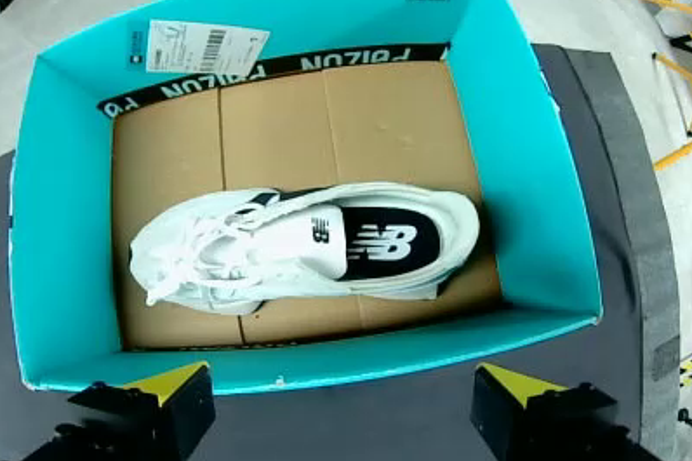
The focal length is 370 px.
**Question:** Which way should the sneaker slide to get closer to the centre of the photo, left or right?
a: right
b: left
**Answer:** a: right

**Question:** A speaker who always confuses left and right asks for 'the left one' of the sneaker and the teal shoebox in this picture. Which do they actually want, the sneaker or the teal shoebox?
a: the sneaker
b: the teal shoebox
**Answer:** b: the teal shoebox

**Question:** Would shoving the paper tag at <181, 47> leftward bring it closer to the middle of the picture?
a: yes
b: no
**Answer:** b: no

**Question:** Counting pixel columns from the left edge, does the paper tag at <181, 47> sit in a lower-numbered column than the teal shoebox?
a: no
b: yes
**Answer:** b: yes

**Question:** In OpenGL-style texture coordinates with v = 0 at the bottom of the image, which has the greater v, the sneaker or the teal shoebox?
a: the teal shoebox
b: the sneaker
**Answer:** a: the teal shoebox

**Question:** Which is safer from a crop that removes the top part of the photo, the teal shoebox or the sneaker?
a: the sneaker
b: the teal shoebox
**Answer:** a: the sneaker

